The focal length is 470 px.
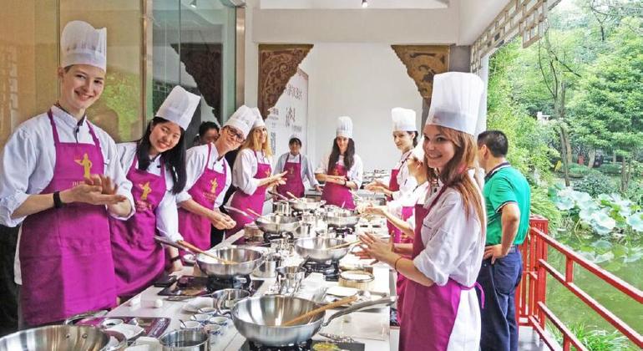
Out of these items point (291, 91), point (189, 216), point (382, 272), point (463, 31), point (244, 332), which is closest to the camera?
point (244, 332)

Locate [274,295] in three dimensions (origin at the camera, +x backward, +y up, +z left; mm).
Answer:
(-1581, -400, 157)

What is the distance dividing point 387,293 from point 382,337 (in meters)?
0.48

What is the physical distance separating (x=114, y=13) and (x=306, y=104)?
24.4ft

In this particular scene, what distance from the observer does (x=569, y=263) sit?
273 cm

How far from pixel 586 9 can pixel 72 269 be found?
6.83 metres

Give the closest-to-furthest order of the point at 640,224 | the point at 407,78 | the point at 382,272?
the point at 382,272 < the point at 640,224 < the point at 407,78

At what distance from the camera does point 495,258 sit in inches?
122

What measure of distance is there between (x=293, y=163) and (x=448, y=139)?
4700 mm

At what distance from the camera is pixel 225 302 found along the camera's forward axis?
175 cm

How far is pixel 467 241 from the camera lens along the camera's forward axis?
165cm

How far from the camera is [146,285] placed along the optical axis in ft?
7.69

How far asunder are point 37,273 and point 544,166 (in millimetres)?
7378

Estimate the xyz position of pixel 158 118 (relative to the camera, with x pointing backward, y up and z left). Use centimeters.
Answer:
(-254, 31, 88)

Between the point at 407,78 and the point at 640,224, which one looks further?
the point at 407,78

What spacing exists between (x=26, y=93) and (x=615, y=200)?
23.3 ft

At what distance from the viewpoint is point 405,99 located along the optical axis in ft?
34.5

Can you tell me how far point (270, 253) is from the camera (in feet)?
8.22

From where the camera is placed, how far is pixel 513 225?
9.63ft

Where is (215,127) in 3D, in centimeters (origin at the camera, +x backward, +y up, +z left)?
(-446, 45, 100)

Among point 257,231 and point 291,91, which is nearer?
point 257,231

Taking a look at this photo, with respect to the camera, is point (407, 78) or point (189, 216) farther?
point (407, 78)

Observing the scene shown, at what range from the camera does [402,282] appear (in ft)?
9.50
